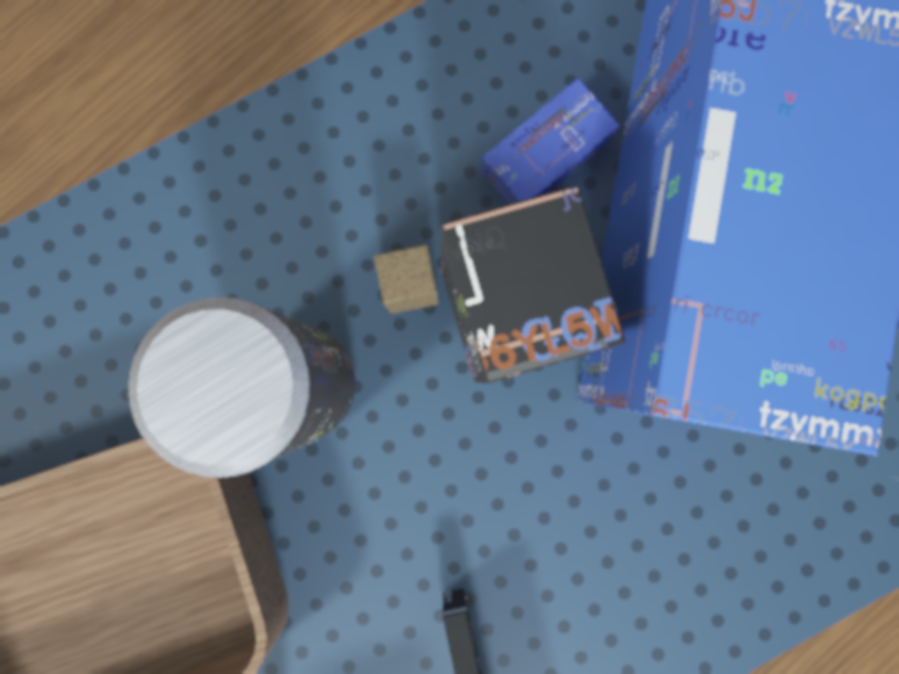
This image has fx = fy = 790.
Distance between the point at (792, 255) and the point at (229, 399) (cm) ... 17.0 centimeters
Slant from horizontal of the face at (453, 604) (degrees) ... 89 degrees
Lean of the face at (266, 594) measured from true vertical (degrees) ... 0 degrees
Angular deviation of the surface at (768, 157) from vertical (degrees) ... 90 degrees
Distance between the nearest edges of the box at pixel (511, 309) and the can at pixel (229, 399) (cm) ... 5.1 centimeters
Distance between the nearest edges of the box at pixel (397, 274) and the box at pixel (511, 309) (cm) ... 0.5 centimeters
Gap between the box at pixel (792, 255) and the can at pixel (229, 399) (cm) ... 10.1 centimeters
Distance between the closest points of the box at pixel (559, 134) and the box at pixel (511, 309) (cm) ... 1.5 centimeters
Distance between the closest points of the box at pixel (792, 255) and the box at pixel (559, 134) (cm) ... 0.5 centimeters
